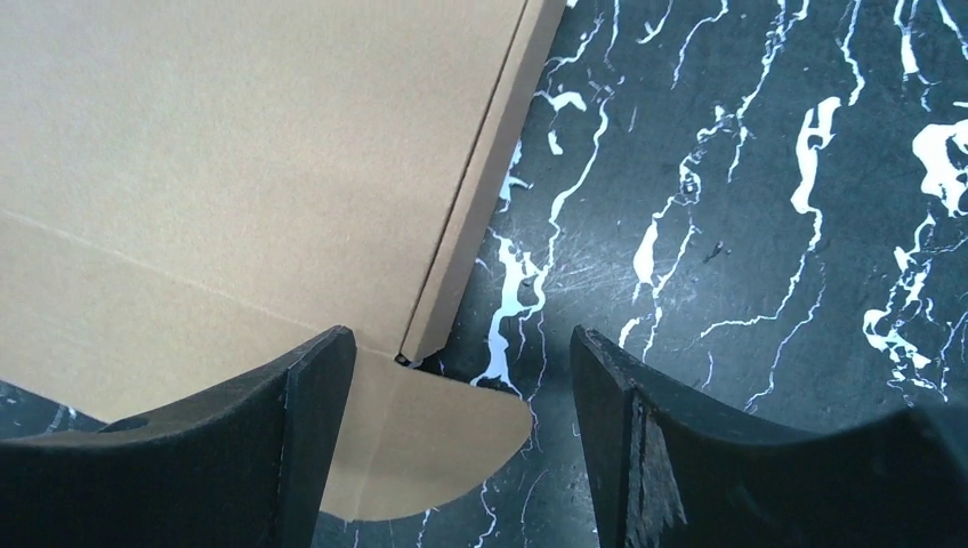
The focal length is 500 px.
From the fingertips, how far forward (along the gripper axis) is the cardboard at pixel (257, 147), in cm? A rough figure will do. I'd say 6 centimetres.
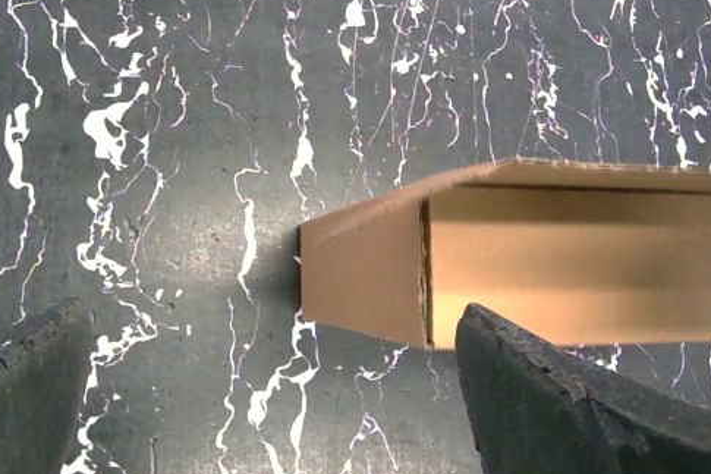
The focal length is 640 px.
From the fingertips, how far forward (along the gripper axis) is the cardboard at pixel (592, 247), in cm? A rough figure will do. I'd say 7 centimetres.
